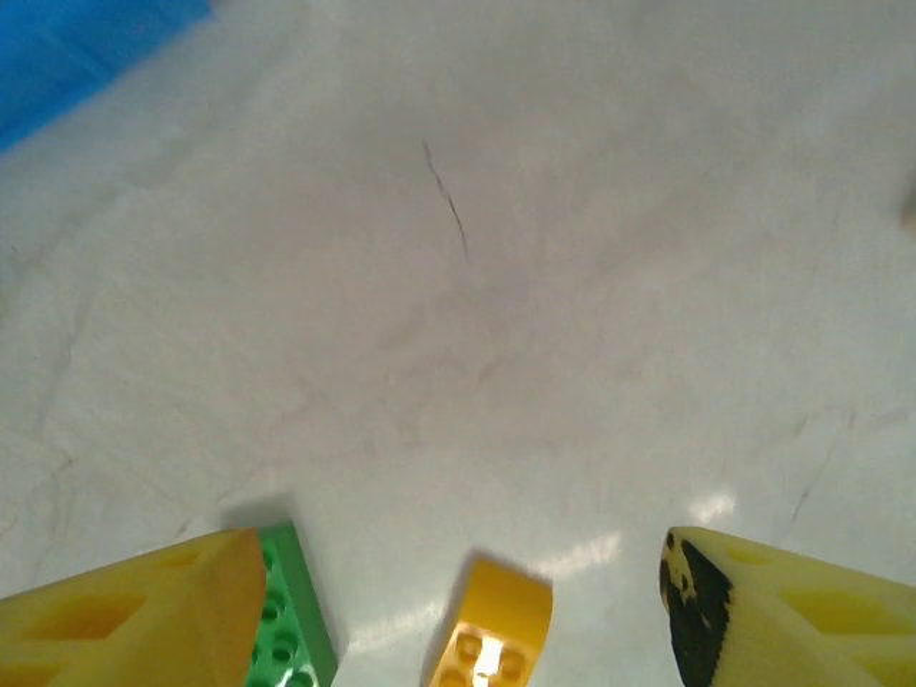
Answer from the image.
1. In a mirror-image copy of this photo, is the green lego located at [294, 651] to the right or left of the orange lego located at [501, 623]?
right
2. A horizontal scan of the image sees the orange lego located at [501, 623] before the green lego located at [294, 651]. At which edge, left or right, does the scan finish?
left
